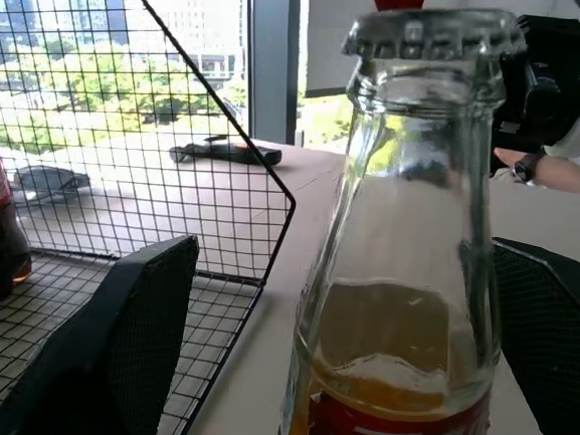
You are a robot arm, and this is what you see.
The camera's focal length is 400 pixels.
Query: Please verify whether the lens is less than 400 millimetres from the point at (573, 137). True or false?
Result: true
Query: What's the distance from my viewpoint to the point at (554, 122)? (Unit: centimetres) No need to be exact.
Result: 17 centimetres
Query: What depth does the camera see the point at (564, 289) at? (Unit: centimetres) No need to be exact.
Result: 7 centimetres
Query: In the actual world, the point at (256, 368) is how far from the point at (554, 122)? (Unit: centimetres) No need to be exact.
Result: 19 centimetres
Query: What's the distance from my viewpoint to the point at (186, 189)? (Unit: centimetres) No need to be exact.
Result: 47 centimetres
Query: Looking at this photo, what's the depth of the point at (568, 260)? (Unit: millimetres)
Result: 72 millimetres
